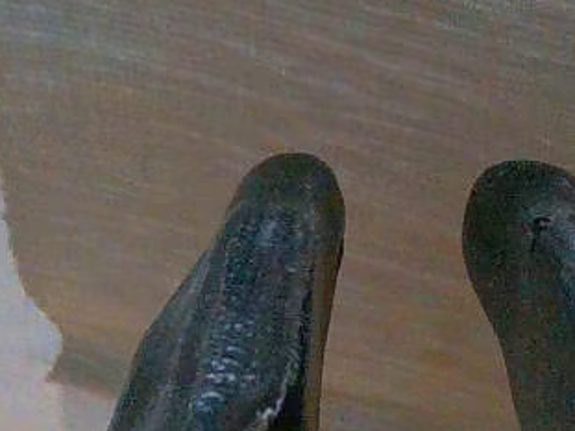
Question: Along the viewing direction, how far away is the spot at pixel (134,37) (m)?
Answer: Somewhere near 0.133 m.

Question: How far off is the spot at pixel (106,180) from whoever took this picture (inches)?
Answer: About 6.2 in from the camera.

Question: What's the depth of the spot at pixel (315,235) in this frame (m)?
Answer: Somewhere near 0.075 m.

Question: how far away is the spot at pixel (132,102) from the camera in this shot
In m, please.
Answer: Around 0.142 m.

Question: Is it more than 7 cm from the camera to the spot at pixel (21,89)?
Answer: yes

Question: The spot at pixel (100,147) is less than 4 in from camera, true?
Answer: no

